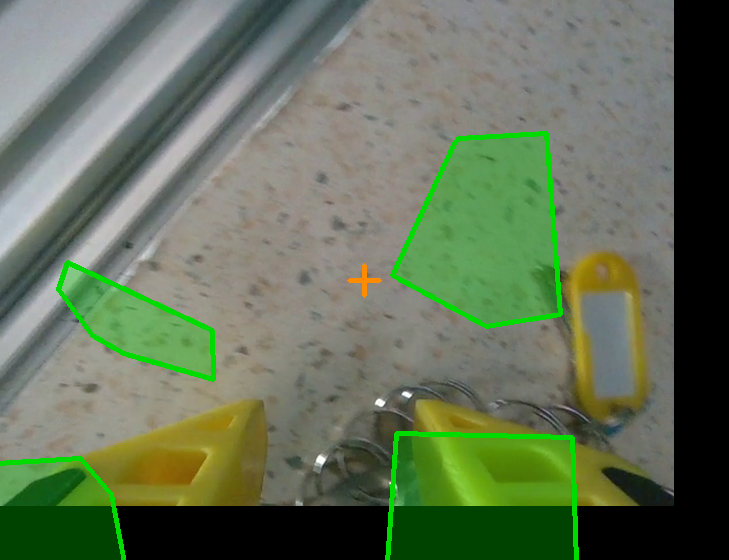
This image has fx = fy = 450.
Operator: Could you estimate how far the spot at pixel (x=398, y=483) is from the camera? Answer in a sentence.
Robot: That's 0.120 metres.
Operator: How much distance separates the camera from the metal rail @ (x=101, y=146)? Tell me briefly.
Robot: 0.112 metres from the camera.
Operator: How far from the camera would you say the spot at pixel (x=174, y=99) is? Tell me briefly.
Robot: Somewhere near 0.116 metres.
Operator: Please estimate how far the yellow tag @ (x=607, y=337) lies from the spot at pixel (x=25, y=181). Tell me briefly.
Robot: Somewhere around 0.162 metres.
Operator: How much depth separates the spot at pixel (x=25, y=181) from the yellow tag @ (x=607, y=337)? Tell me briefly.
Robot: Estimated 0.022 metres.
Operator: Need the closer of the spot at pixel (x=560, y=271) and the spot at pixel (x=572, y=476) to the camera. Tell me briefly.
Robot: Looks like the spot at pixel (x=572, y=476).
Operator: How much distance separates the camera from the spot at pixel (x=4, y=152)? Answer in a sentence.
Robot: I'd estimate 0.107 metres.
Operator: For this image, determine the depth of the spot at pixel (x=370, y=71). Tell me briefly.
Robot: Roughly 0.122 metres from the viewpoint.
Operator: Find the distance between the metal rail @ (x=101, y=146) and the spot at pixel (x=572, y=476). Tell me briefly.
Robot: Looks like 0.119 metres.
